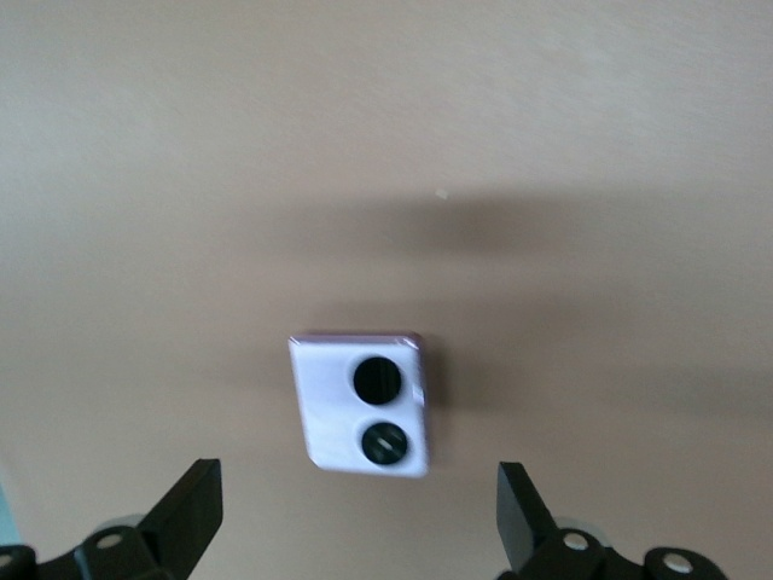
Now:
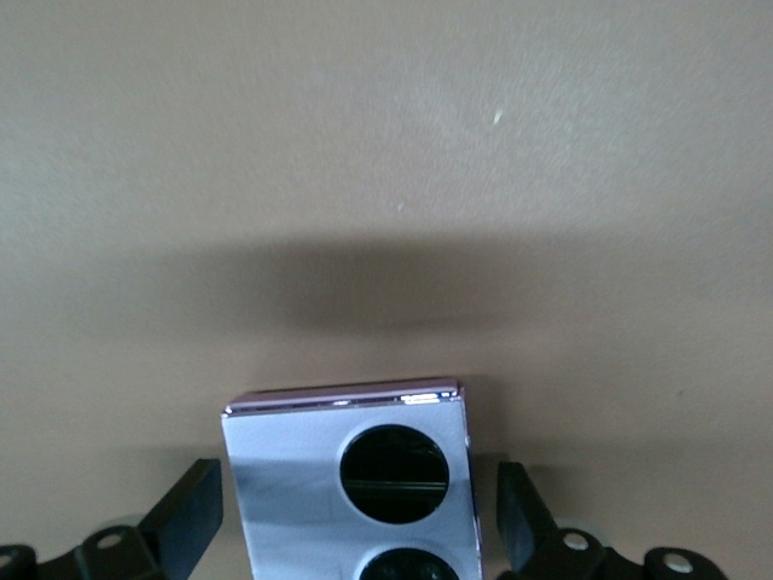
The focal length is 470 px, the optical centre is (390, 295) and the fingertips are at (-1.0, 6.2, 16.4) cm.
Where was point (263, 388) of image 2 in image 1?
[314, 326]
